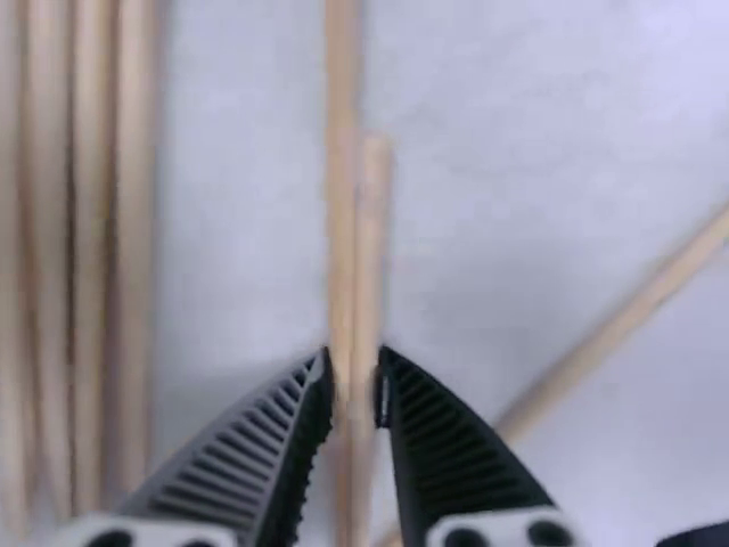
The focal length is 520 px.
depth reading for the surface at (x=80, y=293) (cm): 13.2
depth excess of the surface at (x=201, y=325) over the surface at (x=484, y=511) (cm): 4.8
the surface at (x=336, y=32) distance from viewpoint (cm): 10.3
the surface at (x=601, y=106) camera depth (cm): 11.1
